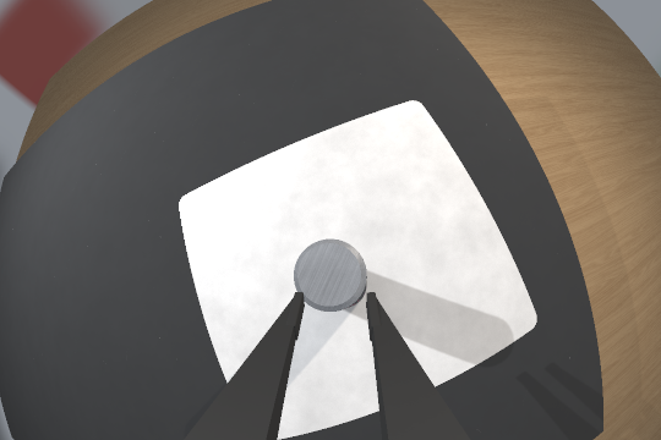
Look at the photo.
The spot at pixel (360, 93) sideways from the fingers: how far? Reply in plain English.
3.0 centimetres to the right, more or less.
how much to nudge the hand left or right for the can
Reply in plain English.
Close to 0.4 centimetres to the left.
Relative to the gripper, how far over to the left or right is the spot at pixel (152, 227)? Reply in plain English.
29.5 centimetres to the left, approximately.
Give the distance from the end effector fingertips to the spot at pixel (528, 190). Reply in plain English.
The gap is 33.3 centimetres.
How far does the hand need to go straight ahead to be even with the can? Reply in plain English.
Roughly 3.4 centimetres ahead of the tips.
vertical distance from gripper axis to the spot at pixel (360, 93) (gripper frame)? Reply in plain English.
That's 15.5 centimetres up, gripper frame.
